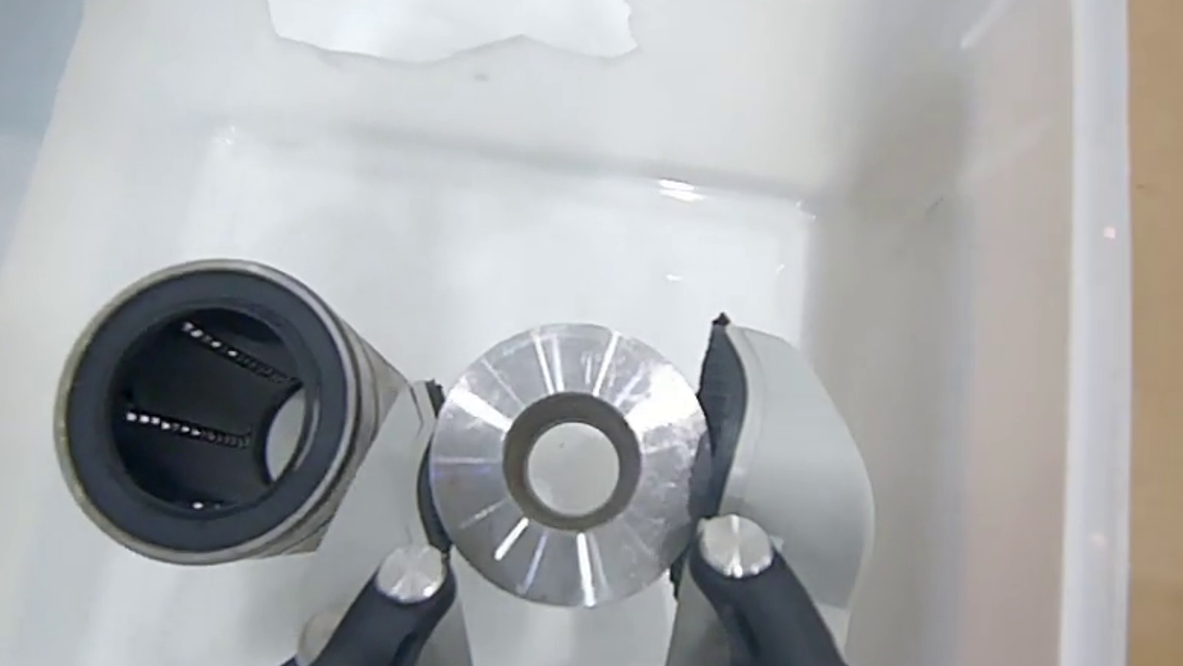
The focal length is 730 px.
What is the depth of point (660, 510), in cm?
10.6
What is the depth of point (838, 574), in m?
0.10
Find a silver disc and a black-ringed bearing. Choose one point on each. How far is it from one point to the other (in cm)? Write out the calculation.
Silver disc: pixel (567, 487), depth ≈ 11.0 cm
Black-ringed bearing: pixel (202, 411), depth ≈ 14.5 cm
Gap in the image plane ≈ 7.6 cm
Depth gap = 14.5 − 11.0 = 3.5 cm
Total distance = √(gap in the image plane² + depth gap²) = √(7.6² + 3.5²) = 8.4 cm
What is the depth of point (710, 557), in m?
0.09
